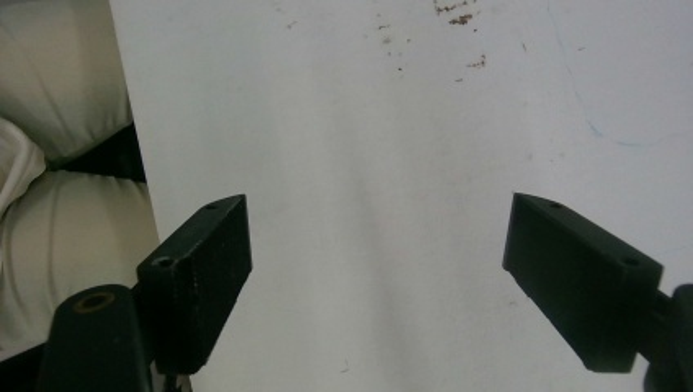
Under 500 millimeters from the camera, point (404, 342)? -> yep
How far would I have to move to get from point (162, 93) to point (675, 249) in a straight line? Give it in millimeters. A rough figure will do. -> 355
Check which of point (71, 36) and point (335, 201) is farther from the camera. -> point (71, 36)
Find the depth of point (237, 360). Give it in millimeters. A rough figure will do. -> 224
